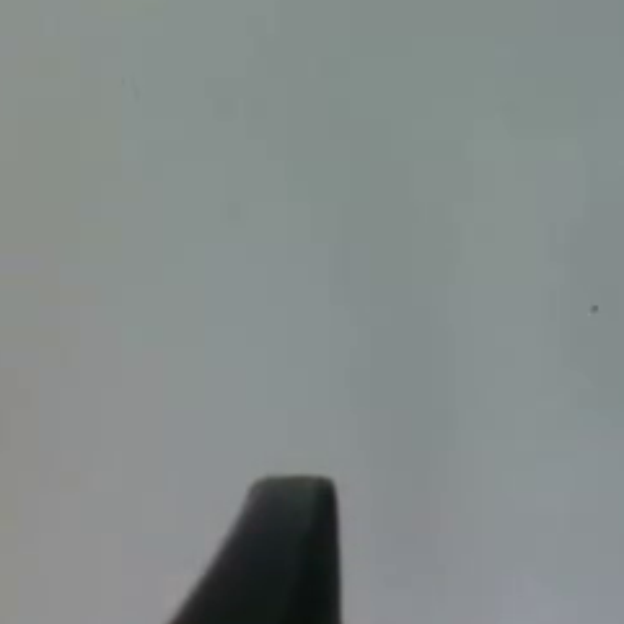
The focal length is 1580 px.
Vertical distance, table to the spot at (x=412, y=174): 0 millimetres
